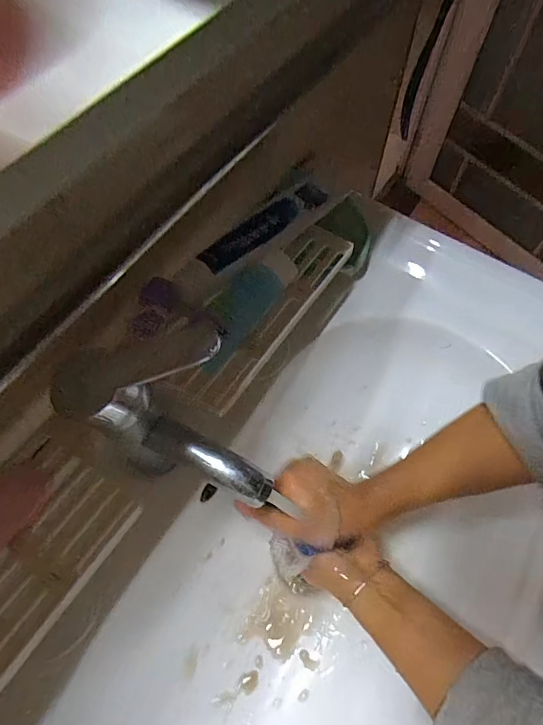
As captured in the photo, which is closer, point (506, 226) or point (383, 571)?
point (383, 571)

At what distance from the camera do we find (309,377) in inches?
20.36

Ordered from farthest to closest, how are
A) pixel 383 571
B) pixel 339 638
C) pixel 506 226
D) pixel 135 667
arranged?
1. pixel 506 226
2. pixel 339 638
3. pixel 135 667
4. pixel 383 571

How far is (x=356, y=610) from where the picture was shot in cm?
33.1

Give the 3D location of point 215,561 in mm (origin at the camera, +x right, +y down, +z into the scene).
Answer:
(-60, 217, 463)

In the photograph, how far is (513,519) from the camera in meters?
0.418

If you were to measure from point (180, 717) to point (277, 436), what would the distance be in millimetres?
288

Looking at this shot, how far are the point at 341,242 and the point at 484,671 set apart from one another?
1.190ft

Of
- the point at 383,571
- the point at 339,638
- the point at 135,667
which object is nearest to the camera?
the point at 383,571

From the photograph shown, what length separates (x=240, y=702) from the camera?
41.6 cm

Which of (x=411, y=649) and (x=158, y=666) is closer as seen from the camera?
(x=411, y=649)

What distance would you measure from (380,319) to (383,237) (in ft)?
0.334

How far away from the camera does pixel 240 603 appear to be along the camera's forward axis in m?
0.460

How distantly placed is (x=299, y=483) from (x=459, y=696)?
0.591ft

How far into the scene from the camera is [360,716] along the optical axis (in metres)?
0.403

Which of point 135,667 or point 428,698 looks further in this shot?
point 135,667

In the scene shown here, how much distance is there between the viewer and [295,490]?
35.7 centimetres

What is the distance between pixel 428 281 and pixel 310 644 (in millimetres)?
426

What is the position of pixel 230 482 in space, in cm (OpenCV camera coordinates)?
(-2.9, 8.6, 30.6)

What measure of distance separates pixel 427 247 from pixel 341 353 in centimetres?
16.3

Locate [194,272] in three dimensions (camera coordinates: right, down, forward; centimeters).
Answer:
(-6.5, -7.6, 37.1)

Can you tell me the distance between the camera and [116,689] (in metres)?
0.388

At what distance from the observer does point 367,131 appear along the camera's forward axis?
18.31 inches
